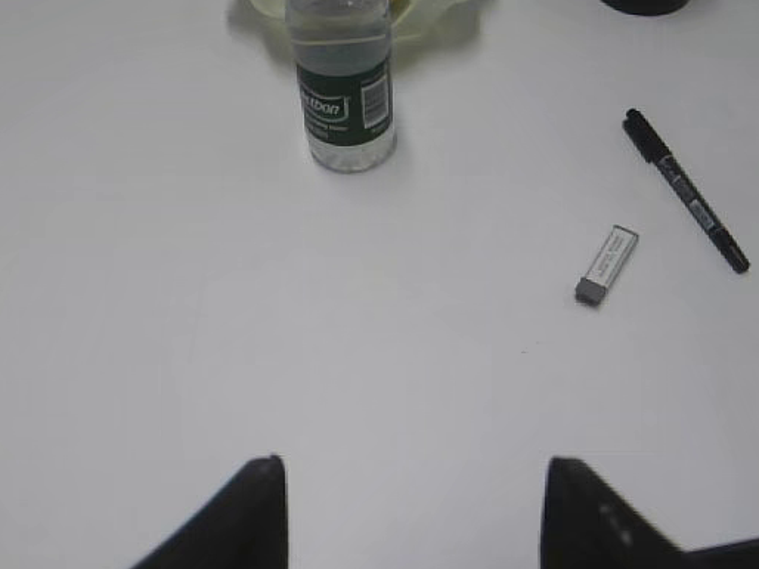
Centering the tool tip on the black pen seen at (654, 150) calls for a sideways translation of 16.2 cm to the right.
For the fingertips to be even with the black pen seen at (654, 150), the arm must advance 38.1 cm.
